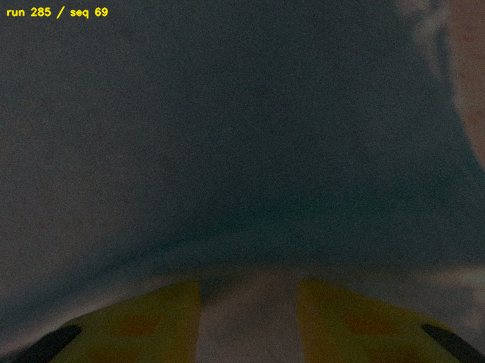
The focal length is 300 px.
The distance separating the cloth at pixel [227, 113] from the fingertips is 5.6 centimeters.
